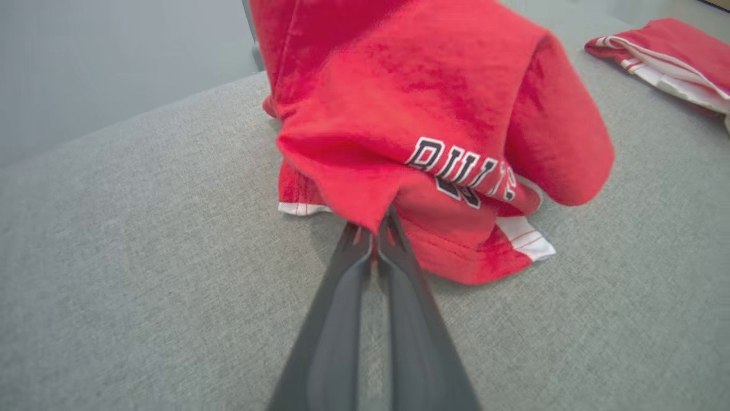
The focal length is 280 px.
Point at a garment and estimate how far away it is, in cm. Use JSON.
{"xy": [428, 103], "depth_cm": 10.3}
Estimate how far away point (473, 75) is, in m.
0.097
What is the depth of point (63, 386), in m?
0.124
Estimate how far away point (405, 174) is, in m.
0.101
